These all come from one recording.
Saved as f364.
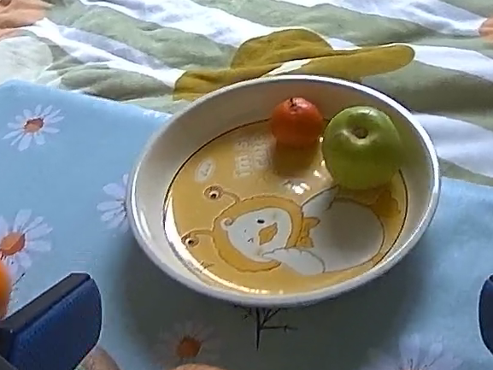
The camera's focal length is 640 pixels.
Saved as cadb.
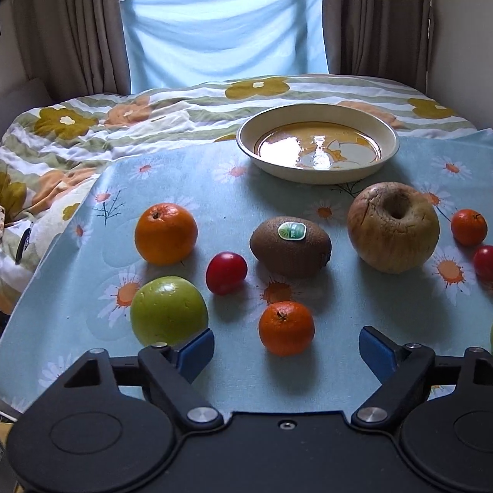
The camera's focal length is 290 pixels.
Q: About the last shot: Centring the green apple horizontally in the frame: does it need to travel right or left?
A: Right.
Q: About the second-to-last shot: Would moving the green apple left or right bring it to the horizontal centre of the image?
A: Left.
